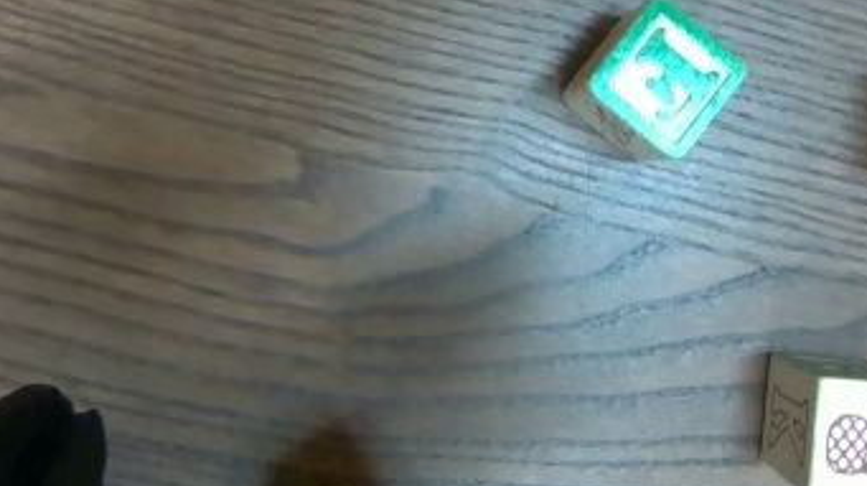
> Find the true width of the green-faced cube located at (657, 82). I need it in mm.
33mm
